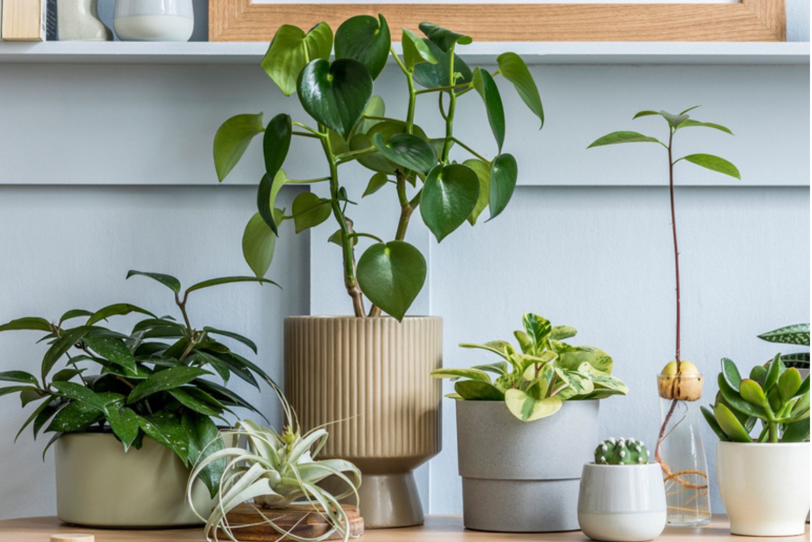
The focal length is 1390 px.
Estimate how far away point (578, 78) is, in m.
1.557
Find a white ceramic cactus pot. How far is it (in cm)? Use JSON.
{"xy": [764, 487], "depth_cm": 130.4}
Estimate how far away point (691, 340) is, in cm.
156.7
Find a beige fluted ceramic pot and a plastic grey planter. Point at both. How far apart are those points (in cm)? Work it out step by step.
Beige fluted ceramic pot: at (371, 401), depth: about 135.9 cm
Plastic grey planter: at (523, 466), depth: about 132.4 cm
Gap in the image plane: about 15.7 cm
Depth gap = 135.9 - 132.4 = 3.5 cm
Total distance = sqrt(gap in the image plane^2 + depth gap^2) = sqrt(15.7^2 + 3.5^2) = 16.1 cm
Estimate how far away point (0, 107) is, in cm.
154.4
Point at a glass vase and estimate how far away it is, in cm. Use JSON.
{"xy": [682, 451], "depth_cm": 139.7}
